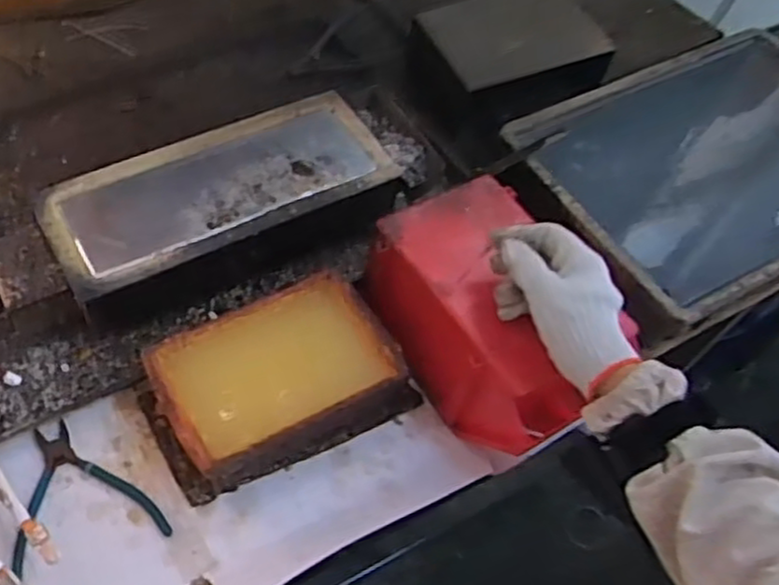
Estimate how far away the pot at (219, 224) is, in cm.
74.0
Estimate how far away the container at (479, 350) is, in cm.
65.7
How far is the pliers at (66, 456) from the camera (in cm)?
62.0
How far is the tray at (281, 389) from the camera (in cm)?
65.4
